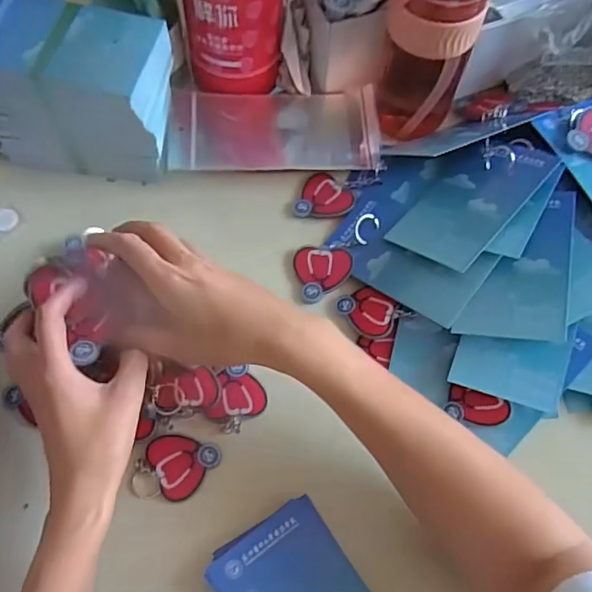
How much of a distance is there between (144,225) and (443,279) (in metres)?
0.237

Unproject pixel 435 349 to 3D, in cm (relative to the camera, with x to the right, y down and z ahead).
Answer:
(11.2, 4.5, 42.1)

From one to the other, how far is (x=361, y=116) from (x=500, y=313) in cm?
24.0

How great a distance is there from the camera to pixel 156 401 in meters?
0.395

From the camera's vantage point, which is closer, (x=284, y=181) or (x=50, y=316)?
(x=50, y=316)

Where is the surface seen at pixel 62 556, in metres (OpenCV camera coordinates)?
(-0.136, 0.153, 0.289)

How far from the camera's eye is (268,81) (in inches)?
21.68

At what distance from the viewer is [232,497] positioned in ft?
1.259

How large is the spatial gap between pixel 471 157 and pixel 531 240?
10.4 cm

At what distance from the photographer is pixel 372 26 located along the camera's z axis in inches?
20.22

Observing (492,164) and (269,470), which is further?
(492,164)

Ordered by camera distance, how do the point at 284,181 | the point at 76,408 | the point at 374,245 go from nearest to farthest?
the point at 76,408
the point at 374,245
the point at 284,181

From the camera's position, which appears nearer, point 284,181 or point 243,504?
point 243,504

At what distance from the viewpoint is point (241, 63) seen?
51.6 centimetres

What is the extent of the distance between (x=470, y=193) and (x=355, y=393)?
0.236m

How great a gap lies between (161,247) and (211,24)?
0.231 m

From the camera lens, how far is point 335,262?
463 mm

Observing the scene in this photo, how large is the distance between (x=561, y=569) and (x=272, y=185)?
385mm

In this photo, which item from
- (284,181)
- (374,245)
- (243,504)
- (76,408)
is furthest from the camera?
(284,181)

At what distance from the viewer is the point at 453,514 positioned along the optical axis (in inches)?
12.30

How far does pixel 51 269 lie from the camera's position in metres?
0.399

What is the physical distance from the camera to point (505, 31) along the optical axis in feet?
1.699

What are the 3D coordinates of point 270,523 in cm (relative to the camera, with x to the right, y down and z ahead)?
(-1.8, 16.4, 36.1)
